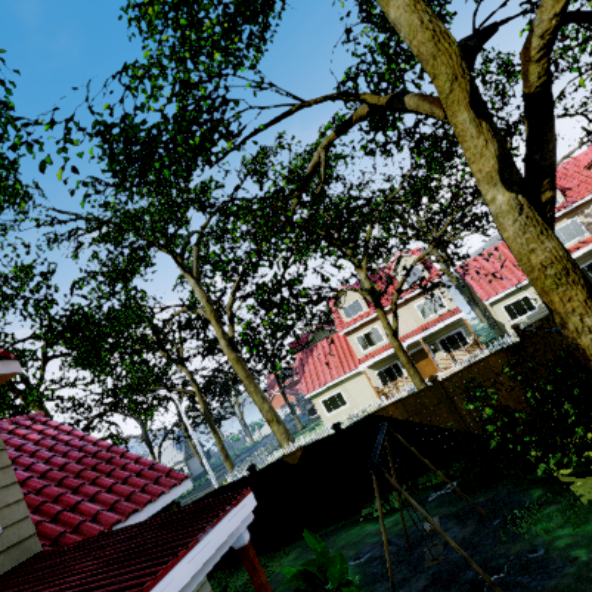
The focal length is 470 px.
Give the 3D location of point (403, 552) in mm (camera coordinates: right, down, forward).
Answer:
(2170, 5299, 10020)

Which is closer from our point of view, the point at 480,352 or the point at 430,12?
the point at 430,12

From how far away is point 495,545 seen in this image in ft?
28.1

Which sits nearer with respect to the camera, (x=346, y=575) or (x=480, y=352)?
(x=346, y=575)

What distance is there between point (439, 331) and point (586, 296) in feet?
106

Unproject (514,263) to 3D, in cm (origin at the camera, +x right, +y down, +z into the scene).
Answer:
(1588, -239, 3649)

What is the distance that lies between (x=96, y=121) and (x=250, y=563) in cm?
546

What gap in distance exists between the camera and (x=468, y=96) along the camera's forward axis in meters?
4.43

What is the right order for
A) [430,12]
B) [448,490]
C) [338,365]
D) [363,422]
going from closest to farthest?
[430,12] → [448,490] → [363,422] → [338,365]

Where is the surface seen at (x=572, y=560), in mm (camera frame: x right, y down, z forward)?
(3934, 3812, 7240)

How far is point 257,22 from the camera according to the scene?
885cm

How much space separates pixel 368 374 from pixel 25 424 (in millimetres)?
27888

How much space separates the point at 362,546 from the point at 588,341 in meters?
8.97

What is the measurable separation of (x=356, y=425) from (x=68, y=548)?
9.51 metres

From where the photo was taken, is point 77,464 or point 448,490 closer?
point 77,464

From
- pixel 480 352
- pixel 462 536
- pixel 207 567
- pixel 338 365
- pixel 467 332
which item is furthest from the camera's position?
pixel 338 365

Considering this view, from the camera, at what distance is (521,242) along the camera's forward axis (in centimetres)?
437

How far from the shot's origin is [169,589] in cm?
356

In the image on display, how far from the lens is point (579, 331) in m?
4.24

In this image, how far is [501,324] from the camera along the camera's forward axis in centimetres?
3599

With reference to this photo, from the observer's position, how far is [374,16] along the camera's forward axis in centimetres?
826

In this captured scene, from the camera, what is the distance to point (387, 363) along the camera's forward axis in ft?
119

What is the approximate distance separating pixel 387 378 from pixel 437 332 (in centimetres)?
495
